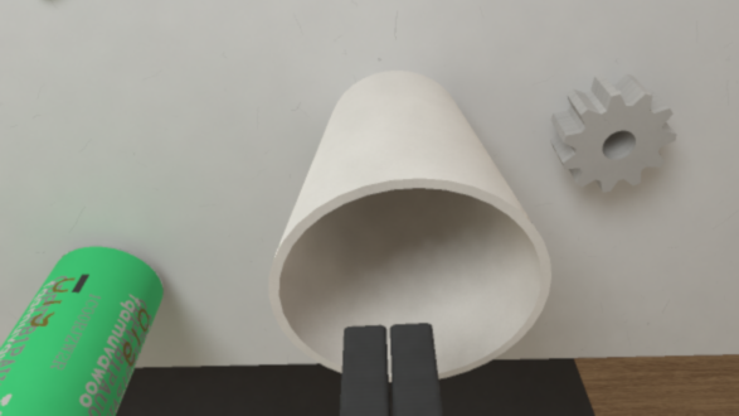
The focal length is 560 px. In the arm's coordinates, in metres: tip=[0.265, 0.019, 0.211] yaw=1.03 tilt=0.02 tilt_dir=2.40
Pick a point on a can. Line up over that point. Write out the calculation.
Can: at (79, 335)
Where the gripper would land: (378, 117)
Error right in the image: about -0.128 m
Error up in the image: about -0.068 m
Image right, in the arm's axes = (cos(yaw), sin(yaw)) = (cos(1.03), sin(1.03)) = (0.515, 0.857)
Image up, in the arm's axes = (-sin(yaw), cos(yaw)) = (-0.857, 0.515)
Move = error right * image right + error up * image up = -0.128 * (0.515, 0.857) + (-0.068) * (-0.857, 0.515) = (-0.008, -0.145) m
Target = tip + move = (0.265, 0.019) + (-0.008, -0.145) = (0.257, -0.126) m
Distance to move = sqrt((-0.008)^2 + (-0.145)^2) = 0.145 m
Lined up to begin with (within 0.02 m)? 0.145 >= 0.02, so no
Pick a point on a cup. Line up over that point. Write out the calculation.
Cup: at (407, 232)
Where the gripper would land: (378, 117)
Error right in the image: about 0.010 m
Error up in the image: about -0.040 m
Image right, in the arm's axes = (cos(yaw), sin(yaw)) = (cos(1.03), sin(1.03)) = (0.515, 0.857)
Image up, in the arm's axes = (-sin(yaw), cos(yaw)) = (-0.857, 0.515)
Move = error right * image right + error up * image up = 0.010 * (0.515, 0.857) + (-0.040) * (-0.857, 0.515) = (0.039, -0.012) m
Target = tip + move = (0.265, 0.019) + (0.039, -0.012) = (0.304, 0.007) m
Distance to move = sqrt(0.039^2 + (-0.012)^2) = 0.041 m
Lined up to begin with (within 0.02 m)? 0.041 >= 0.02, so no
